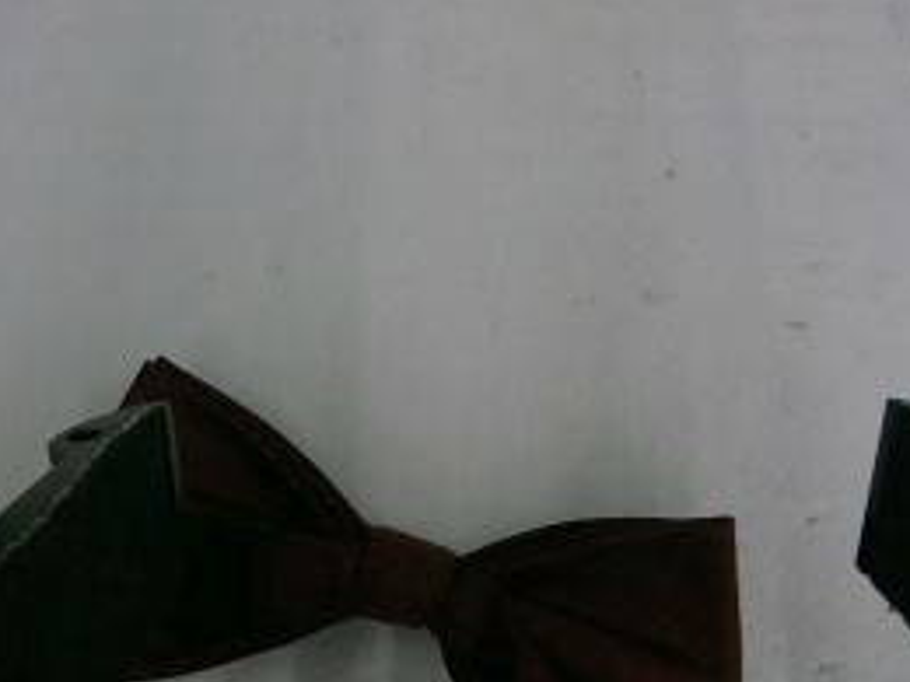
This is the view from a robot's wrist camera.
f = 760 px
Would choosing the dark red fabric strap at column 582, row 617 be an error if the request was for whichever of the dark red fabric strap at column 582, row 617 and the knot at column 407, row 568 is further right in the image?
No.
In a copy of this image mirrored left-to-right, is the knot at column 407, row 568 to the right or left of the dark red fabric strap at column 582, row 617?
Right.
